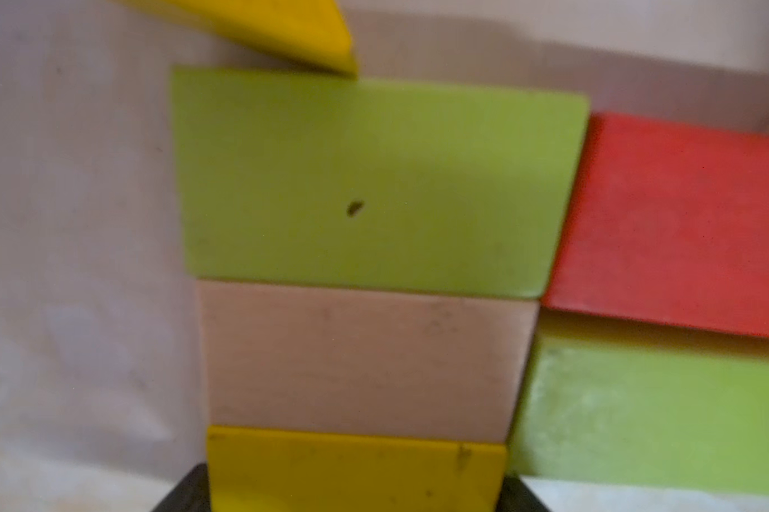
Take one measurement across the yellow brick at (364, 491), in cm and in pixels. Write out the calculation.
True size ≈ 5.9 cm
Edge pixels: (210, 482), (495, 500)
Size in pixels = √((495 − 210)² + (500 − 482)²) = 286 px
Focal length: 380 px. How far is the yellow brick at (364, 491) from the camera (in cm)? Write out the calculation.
Distance from the camera = focal length × true size ÷ size in pixels = 380 × 5.9 ÷ 286 = 7.8 cm
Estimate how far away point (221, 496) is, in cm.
7.8
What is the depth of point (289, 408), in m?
0.072
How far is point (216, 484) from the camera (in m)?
0.078
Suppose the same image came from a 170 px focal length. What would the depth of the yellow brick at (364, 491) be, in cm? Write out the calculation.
Distance from the camera = focal length × true size ÷ size in pixels = 170 × 5.9 ÷ 286 = 3.5 cm
